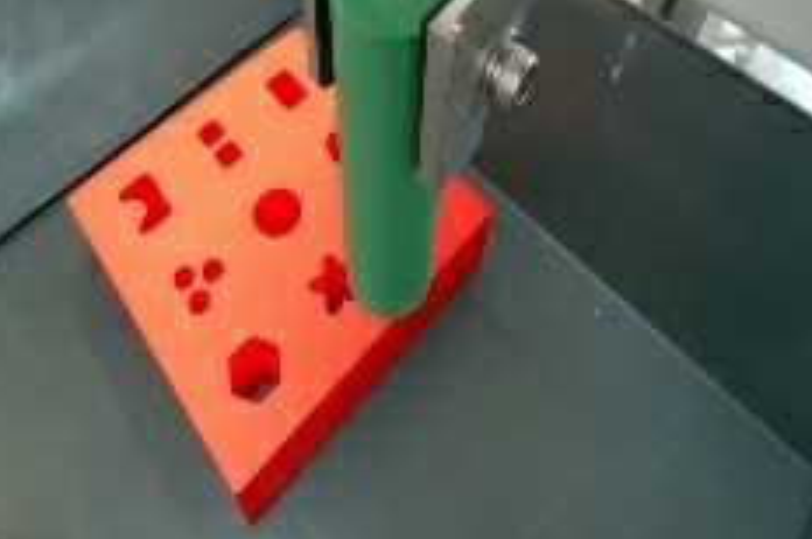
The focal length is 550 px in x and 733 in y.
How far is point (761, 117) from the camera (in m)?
0.316
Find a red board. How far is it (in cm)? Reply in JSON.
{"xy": [218, 232], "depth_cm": 38.8}
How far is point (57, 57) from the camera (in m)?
0.473
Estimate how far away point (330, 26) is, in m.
0.140
